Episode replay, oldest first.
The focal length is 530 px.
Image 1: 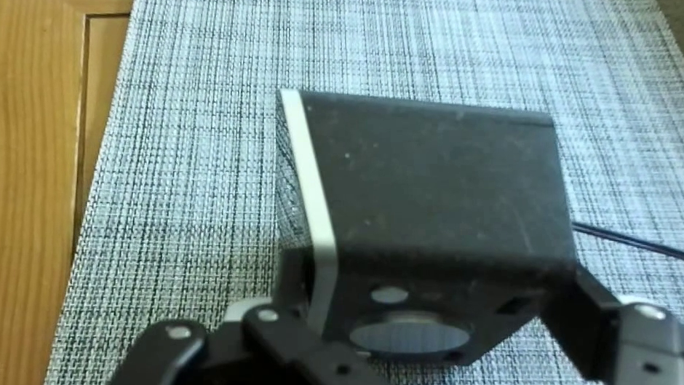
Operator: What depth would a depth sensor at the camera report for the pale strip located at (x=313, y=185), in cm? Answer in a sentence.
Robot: The distance from the camera to the pale strip located at (x=313, y=185) is 14.1cm.
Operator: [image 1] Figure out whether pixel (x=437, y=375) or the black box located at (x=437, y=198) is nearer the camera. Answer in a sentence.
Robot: Looking at the black box located at (x=437, y=198) and pixel (x=437, y=375), the camera sits closer to the black box located at (x=437, y=198).
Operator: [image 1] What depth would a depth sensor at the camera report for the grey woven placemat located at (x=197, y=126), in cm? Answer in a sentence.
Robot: The depth of the grey woven placemat located at (x=197, y=126) is 26.5cm.
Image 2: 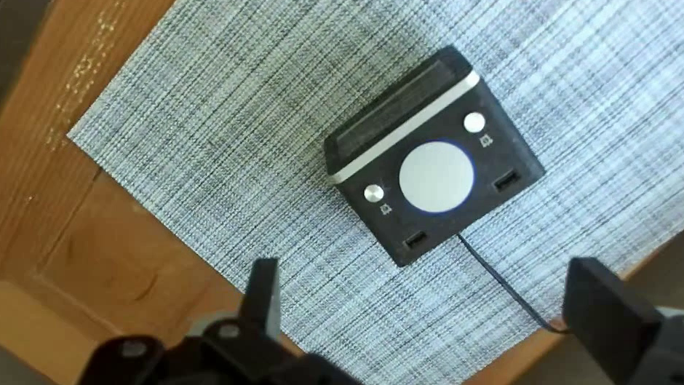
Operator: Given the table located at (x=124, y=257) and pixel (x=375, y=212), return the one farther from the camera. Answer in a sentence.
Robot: For the table located at (x=124, y=257) versus pixel (x=375, y=212), the deeper object is the table located at (x=124, y=257).
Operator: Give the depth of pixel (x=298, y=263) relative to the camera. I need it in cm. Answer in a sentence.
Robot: Pixel (x=298, y=263) sits 38.8cm from the camera.
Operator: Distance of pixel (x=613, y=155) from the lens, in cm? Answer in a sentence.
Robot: In camera coordinates, pixel (x=613, y=155) has a depth of 34.7cm.
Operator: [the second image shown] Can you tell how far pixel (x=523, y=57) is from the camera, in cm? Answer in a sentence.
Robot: The range from the camera to pixel (x=523, y=57) is 33.4cm.
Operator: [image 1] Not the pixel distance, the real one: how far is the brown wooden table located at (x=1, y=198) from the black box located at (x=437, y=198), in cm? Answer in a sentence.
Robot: The actual distance between the brown wooden table located at (x=1, y=198) and the black box located at (x=437, y=198) is close to 19.6cm.
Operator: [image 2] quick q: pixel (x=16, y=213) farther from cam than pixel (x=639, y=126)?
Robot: yes
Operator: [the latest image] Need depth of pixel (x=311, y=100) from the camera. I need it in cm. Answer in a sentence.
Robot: The picture puts pixel (x=311, y=100) at a depth of 35.2cm.
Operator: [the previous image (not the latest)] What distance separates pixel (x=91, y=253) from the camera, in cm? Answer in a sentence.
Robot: The estimated depth of pixel (x=91, y=253) from the camera is 22.3cm.
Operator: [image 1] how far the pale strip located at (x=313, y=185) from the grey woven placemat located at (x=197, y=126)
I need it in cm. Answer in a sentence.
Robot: The segment joining the pale strip located at (x=313, y=185) and the grey woven placemat located at (x=197, y=126) has a length of 14.3cm.
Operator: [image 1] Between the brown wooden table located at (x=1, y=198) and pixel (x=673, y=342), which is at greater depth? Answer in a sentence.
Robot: Between the brown wooden table located at (x=1, y=198) and pixel (x=673, y=342), the greater distance from the camera belongs to the brown wooden table located at (x=1, y=198).
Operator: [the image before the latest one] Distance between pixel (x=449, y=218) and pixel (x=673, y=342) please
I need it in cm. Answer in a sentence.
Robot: The distance from pixel (x=449, y=218) to pixel (x=673, y=342) is 5.6cm.
